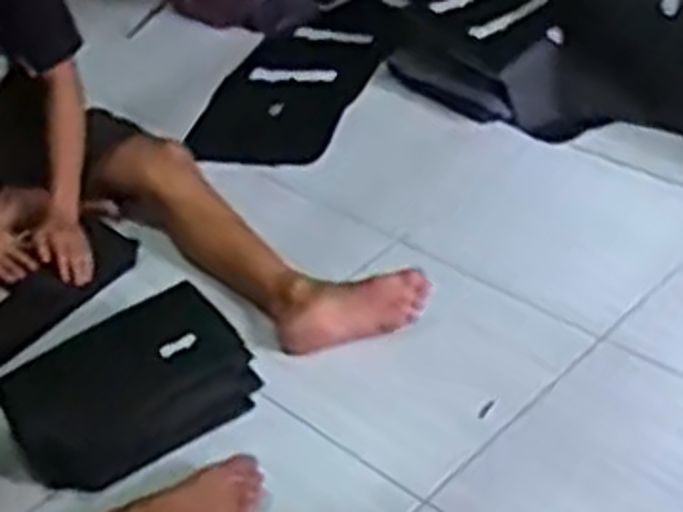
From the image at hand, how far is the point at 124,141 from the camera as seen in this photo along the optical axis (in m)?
1.901

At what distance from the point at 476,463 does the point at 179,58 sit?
1.196m

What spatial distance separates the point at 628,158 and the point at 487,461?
68.7 cm

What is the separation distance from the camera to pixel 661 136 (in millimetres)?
1930

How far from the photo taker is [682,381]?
5.088 ft

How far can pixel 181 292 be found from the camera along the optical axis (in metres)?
1.548

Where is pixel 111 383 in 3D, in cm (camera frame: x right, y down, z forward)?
(-31.4, 17.4, 150.6)

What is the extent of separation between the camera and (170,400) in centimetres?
149.5

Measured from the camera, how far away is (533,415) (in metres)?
1.513

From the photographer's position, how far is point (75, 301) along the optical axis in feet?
5.726

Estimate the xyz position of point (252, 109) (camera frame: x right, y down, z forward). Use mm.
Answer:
(-176, -287, 2180)

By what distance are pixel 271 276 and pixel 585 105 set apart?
675 millimetres

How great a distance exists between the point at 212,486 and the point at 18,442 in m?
0.301

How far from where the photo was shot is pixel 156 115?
2115mm

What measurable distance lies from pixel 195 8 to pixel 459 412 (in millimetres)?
1244

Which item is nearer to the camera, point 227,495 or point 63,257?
point 227,495

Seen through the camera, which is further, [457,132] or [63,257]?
[457,132]

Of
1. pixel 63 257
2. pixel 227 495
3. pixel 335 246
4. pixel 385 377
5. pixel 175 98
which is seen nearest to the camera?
pixel 227 495

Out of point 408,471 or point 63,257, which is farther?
point 63,257

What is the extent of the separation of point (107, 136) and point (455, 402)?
0.809m

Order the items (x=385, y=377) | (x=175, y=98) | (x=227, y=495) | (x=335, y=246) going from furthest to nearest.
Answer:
(x=175, y=98) > (x=335, y=246) > (x=385, y=377) > (x=227, y=495)

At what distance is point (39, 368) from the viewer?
1.511m

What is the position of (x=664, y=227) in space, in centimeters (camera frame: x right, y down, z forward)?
(50.8, -4.5, 178.3)
